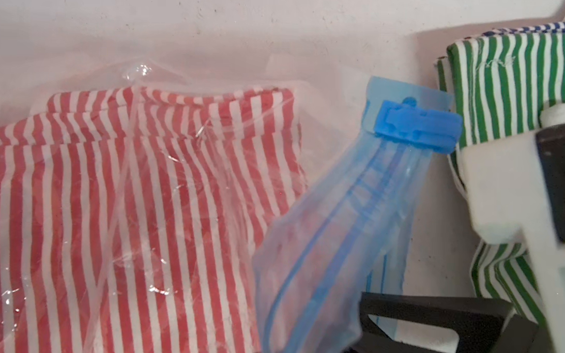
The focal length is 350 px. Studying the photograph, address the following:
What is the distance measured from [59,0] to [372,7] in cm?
21.3

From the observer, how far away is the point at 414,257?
22.5cm

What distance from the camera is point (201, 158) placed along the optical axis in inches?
8.00

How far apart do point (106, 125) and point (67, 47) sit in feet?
0.196

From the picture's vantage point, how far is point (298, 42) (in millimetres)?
240

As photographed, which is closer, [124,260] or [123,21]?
[124,260]

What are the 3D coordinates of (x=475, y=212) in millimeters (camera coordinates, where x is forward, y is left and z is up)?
(114, -61, -11)

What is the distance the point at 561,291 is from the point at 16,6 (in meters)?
0.296

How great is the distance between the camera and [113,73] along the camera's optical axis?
214 mm

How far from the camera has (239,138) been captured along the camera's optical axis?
210mm

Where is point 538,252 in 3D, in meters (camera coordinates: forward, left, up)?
(0.096, -0.068, -0.019)

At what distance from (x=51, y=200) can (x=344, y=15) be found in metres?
0.219

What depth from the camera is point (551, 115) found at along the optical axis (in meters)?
0.233

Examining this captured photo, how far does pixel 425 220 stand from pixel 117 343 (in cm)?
19.5

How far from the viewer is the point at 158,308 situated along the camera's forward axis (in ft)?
0.608

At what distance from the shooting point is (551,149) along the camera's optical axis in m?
0.095

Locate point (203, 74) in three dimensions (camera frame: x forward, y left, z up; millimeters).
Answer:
(223, 52, 62)

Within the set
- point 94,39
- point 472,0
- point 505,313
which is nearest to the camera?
point 505,313

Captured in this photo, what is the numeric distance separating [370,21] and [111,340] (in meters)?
0.251

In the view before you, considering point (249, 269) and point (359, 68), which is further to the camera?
point (359, 68)

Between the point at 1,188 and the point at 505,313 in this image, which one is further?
the point at 1,188

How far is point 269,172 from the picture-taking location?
0.210 meters

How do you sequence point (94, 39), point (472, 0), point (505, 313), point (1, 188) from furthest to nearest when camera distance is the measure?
point (472, 0) → point (94, 39) → point (1, 188) → point (505, 313)
